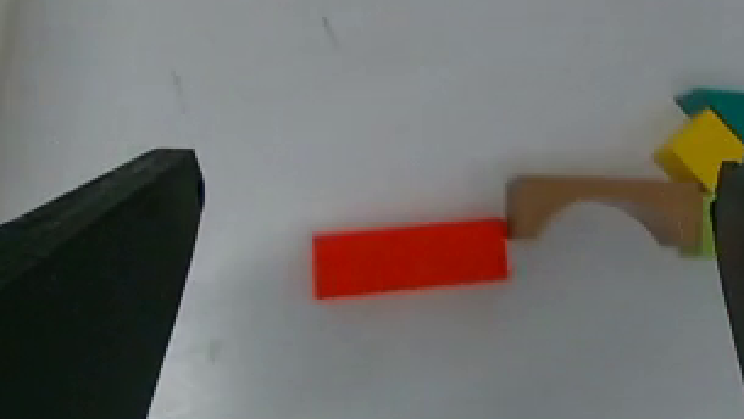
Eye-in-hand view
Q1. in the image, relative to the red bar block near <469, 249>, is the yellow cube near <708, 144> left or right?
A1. Right

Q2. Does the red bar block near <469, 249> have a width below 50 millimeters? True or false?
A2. True

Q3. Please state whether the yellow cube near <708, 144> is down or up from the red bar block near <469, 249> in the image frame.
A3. Up

